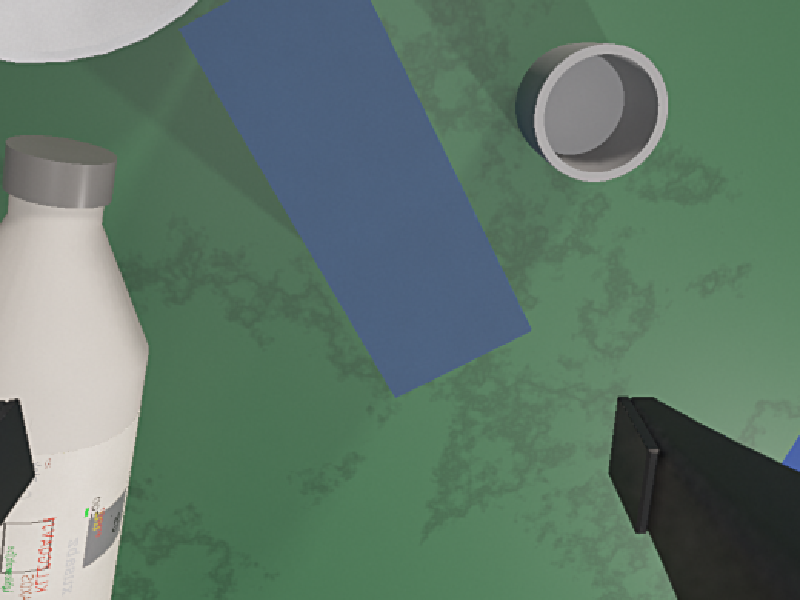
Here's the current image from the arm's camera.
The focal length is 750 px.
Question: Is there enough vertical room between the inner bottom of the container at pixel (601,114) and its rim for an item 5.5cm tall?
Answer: No.

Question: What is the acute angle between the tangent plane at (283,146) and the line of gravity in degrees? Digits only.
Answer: 90

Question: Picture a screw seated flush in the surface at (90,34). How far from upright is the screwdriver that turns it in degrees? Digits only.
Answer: 35

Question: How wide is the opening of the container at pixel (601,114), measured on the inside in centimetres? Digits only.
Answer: 3.6

